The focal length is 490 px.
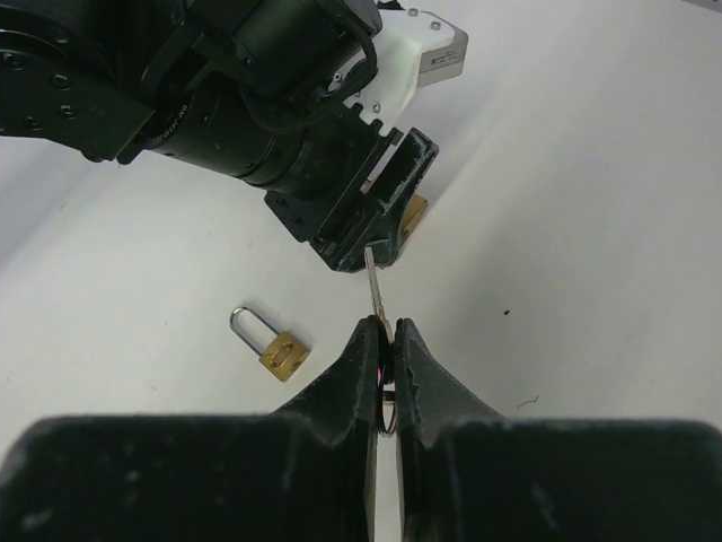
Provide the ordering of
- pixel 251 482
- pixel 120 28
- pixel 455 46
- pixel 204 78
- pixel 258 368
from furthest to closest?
pixel 258 368 → pixel 455 46 → pixel 204 78 → pixel 120 28 → pixel 251 482

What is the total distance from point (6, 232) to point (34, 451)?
0.566 meters

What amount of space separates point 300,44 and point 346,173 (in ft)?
0.329

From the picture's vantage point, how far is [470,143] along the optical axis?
42.1cm

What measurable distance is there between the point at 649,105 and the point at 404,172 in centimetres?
25.5

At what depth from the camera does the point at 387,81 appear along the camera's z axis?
27.1cm

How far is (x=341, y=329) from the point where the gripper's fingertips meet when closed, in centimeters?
23.6

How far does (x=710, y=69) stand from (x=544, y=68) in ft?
0.454

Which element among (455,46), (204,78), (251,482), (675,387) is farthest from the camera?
(675,387)

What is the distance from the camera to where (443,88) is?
0.450m

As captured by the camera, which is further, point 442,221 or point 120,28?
point 442,221

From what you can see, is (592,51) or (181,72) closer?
(181,72)

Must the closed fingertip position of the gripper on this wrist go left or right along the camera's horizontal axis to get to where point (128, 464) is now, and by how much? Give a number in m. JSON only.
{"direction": "left", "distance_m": 0.024}

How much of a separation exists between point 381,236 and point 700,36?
1.153ft

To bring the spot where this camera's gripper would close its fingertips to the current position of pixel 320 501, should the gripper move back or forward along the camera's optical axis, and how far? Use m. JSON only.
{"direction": "back", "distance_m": 0.107}

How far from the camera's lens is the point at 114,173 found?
496 mm

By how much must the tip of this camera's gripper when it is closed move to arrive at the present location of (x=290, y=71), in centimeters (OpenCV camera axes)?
(-3.7, -9.9, 5.3)

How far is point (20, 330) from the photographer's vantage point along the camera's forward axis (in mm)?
449

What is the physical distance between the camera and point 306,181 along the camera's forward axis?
27.9cm

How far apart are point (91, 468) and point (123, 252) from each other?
0.468 metres

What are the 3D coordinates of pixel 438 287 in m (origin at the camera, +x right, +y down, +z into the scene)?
(0.061, 0.013, 0.378)

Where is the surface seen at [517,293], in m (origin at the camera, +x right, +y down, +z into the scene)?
(0.119, 0.017, 0.362)

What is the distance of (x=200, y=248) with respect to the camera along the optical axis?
44.0 cm

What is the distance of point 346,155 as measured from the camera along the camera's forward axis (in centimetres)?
28.6

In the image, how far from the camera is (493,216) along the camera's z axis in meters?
0.390

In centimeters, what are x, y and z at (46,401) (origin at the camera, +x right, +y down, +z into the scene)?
(-25.7, 10.7, 41.5)

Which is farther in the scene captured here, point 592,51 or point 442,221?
point 592,51
